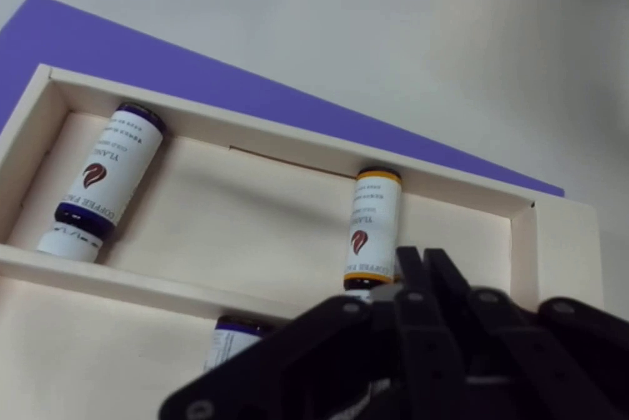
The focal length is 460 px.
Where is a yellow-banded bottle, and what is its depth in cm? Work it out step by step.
Pixel: (375, 225)
Edge pixels: (349, 231), (398, 236)
Apparent span = √((398 − 349)² + (236 − 231)²) = 49 px
Actual span ≈ 2.3 cm
Depth = focal length × actual span ÷ apparent span = 460 × 2.3 ÷ 49 = 21.6 cm
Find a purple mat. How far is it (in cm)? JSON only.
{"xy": [252, 93], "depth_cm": 26.0}
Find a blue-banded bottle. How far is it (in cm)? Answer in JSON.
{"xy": [112, 165], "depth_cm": 20.2}
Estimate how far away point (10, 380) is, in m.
0.18
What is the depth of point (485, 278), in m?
0.24
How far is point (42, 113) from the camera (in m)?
0.21
